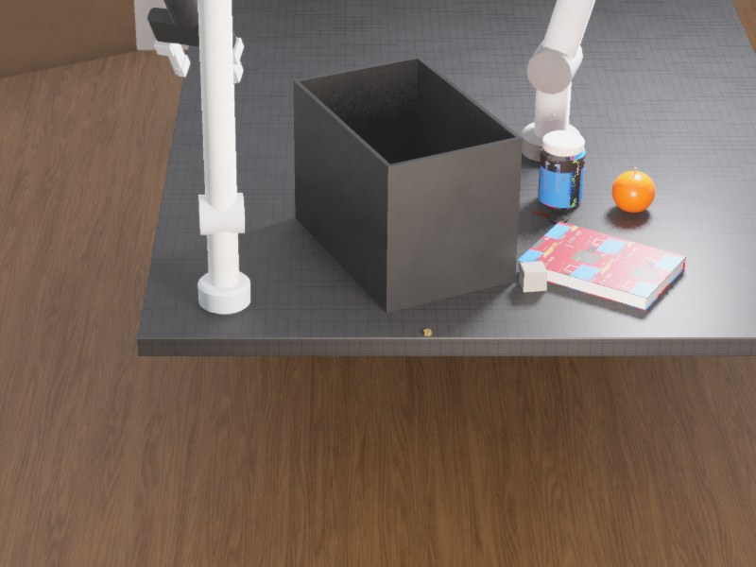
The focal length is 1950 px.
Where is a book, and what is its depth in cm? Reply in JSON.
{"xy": [605, 265], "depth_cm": 270.5}
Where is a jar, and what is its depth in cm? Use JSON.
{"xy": [561, 170], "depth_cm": 284.9}
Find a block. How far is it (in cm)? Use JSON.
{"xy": [533, 276], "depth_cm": 266.6}
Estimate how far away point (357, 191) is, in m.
2.625
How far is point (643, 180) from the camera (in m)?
2.852
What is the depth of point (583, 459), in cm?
348.0
